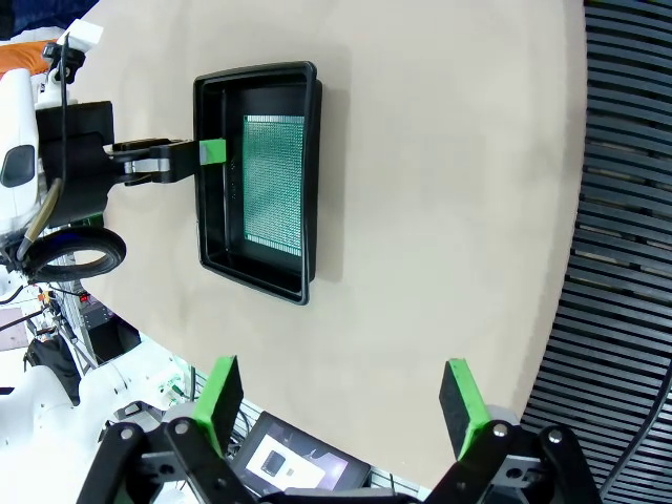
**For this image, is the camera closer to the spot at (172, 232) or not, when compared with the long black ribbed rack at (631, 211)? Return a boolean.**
False

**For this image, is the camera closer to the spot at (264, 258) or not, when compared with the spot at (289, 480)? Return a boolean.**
True

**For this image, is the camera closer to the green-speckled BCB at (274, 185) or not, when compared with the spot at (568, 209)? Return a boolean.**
False

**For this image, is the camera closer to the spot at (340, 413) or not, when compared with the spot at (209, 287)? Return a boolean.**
True

